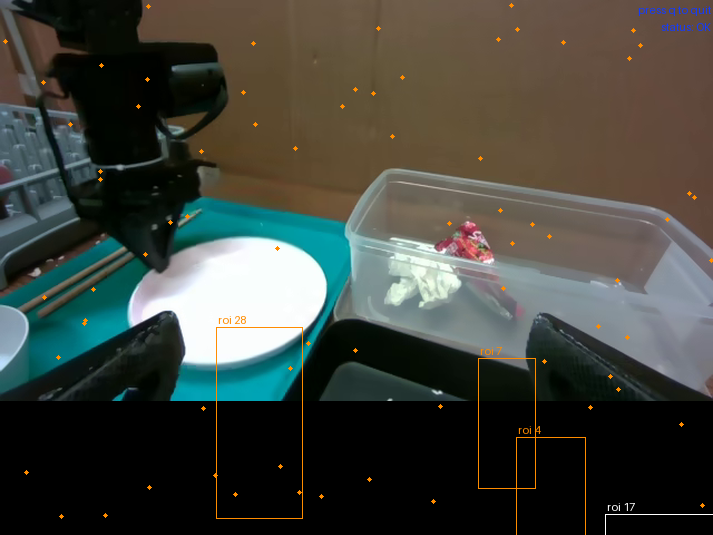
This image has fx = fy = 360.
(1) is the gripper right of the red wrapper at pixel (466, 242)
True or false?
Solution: false
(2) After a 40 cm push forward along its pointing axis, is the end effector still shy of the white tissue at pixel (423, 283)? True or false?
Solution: false
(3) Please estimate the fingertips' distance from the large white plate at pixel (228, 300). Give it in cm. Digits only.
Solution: 31.0
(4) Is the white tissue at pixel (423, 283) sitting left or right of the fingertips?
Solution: right
